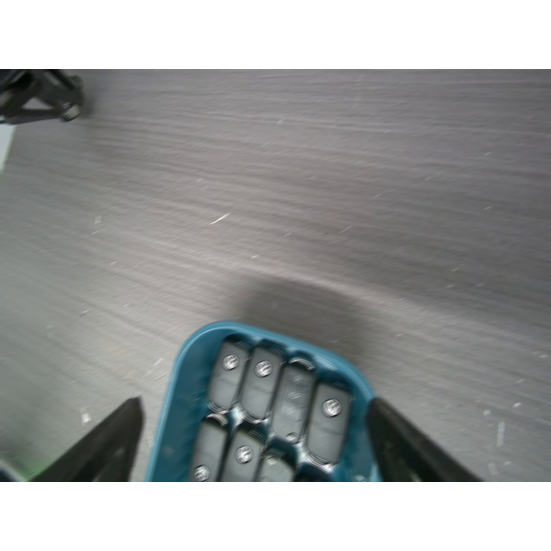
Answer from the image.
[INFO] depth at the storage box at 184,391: 20.3 centimeters
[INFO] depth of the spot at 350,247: 23.7 centimeters
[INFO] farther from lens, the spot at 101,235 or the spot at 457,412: The spot at 101,235
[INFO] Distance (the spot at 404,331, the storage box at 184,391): 20.6 centimeters
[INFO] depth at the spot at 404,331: 21.9 centimeters
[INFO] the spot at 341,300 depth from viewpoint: 23.3 centimeters
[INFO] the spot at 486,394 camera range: 20.1 centimeters
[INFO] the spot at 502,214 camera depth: 21.3 centimeters
